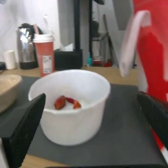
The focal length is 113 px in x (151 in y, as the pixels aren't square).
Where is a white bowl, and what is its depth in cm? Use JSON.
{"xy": [72, 121], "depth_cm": 24.3}
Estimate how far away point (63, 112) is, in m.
0.23
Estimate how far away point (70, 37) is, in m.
0.98
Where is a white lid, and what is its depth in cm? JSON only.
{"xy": [44, 38], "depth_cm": 45.8}
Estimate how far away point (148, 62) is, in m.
0.24
